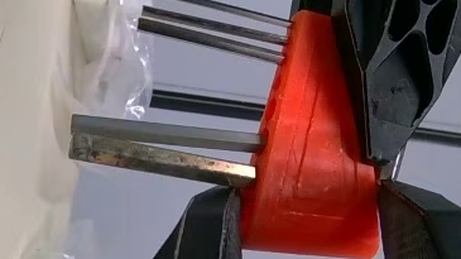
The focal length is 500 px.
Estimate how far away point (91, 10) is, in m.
0.483
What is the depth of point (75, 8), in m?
0.496
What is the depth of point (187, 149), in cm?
10.3
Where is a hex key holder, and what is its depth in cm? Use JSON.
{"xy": [311, 169], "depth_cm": 9.5}
